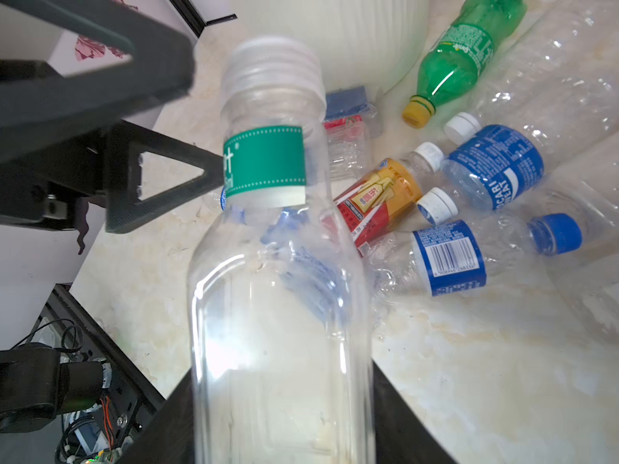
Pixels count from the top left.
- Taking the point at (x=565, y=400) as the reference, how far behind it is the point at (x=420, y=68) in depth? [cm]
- Close to 8.8 cm.
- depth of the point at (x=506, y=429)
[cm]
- 23.0 cm, roughly.
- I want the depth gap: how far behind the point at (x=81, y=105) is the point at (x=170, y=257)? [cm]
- Close to 37.7 cm.
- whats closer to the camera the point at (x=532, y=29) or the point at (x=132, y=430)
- The nearer one is the point at (x=532, y=29).
